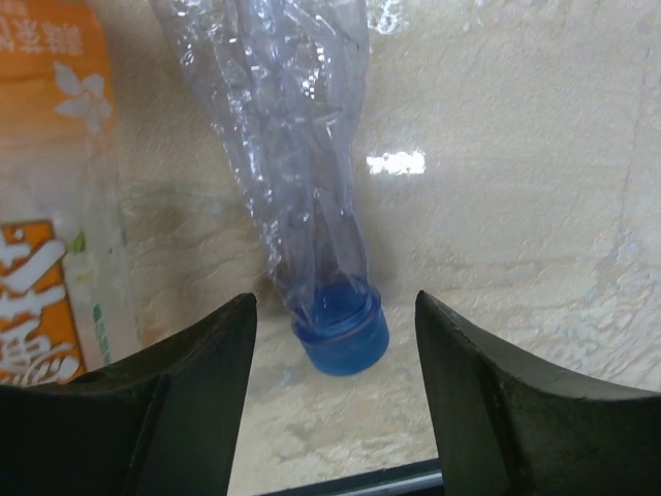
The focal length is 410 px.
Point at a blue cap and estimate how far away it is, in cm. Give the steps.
Pixel: (343, 333)
Endpoints: (321, 288), (368, 367)
Size in pixels = √((368 - 321)² + (367 - 288)²) = 92 px
Physical size ≈ 3.3 cm
Depth = focal length × physical size / size in pixels = 410 × 3.3 / 92 = 14.7 cm
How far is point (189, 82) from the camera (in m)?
0.121
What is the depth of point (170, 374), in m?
0.077
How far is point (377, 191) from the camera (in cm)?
14.7
